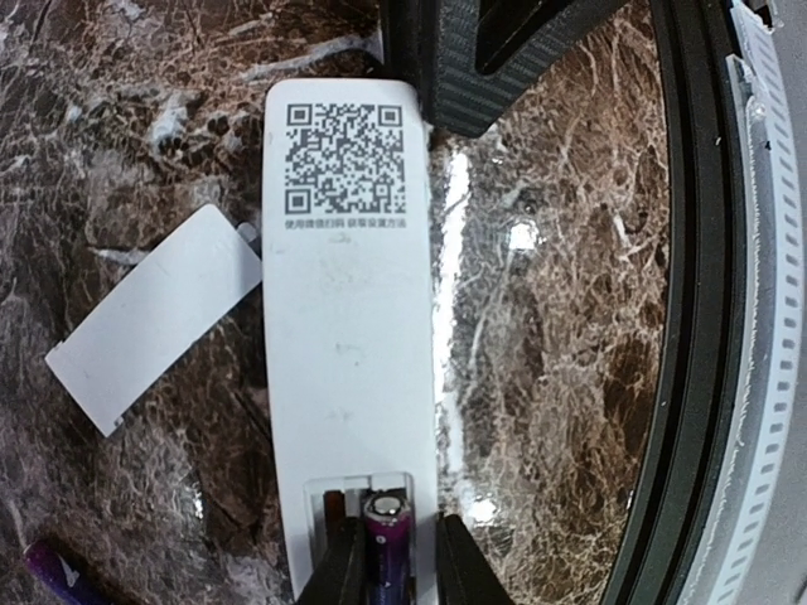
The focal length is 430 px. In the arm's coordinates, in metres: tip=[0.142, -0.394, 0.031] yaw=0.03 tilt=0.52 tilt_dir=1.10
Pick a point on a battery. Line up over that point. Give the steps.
Battery: pixel (387, 511)
Going straight down, the gripper lands at: (403, 533)
Offset right in the image ~ -0.006 m
Offset up in the image ~ 0.009 m
Image right, in the arm's axes = (cos(yaw), sin(yaw)) = (cos(0.03), sin(0.03)) = (1.000, 0.030)
Image up, in the arm's axes = (-sin(yaw), cos(yaw)) = (-0.030, 1.000)
Move = offset right * image right + offset up * image up = -0.006 * (1.000, 0.030) + 0.009 * (-0.030, 1.000) = (-0.006, 0.009) m
Goal = tip + move = (0.142, -0.394) + (-0.006, 0.009) = (0.136, -0.385) m
Length of the move = sqrt((-0.006)**2 + 0.009**2) = 0.011 m
Lined up before moving (within 0.02 m)? 0.011 < 0.02, so yes
